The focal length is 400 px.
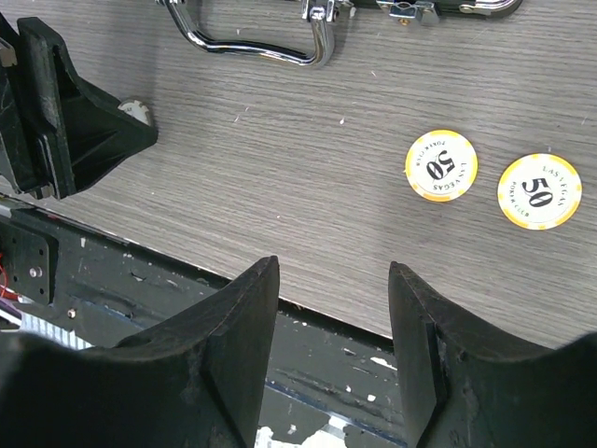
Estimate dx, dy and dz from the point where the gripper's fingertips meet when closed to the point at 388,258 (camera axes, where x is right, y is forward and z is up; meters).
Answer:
(0.044, 0.097, -0.004)

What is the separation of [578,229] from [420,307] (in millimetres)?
153

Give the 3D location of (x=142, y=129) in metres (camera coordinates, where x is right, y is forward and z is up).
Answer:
(-0.110, 0.299, 0.068)

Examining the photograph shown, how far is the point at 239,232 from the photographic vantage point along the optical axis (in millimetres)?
298

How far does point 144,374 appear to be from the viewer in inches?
2.01

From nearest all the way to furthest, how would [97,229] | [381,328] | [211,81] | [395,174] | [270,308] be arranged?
[270,308], [395,174], [381,328], [211,81], [97,229]

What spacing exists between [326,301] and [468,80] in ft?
0.529

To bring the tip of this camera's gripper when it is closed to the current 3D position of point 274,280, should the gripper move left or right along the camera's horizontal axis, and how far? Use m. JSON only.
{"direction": "left", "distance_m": 0.021}

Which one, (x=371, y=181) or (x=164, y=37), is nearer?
(x=371, y=181)

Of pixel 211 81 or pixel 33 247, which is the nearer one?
pixel 211 81

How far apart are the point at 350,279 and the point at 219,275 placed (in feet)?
0.355

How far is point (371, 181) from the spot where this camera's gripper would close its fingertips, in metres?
0.109

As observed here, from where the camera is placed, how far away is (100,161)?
282 mm

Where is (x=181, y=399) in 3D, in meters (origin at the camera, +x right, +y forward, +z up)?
(-0.018, 0.063, -0.027)

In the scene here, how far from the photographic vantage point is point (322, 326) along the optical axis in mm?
278

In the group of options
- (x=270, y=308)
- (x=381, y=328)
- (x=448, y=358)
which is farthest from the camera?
(x=381, y=328)

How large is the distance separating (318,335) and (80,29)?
0.304 m

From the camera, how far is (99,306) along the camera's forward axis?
38.4cm

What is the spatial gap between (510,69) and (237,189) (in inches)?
7.38

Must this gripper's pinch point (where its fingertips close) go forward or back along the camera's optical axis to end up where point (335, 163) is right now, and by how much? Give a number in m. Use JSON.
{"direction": "forward", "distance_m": 0.104}

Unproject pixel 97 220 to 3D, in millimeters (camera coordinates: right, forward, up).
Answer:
(-174, 370, 3)

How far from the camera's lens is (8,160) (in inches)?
8.93

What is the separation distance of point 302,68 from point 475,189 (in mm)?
128

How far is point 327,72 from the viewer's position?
24.5cm

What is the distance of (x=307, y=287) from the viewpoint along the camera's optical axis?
0.279m

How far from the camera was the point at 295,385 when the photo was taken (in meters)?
0.296

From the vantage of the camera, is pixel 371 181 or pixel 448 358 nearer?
pixel 448 358
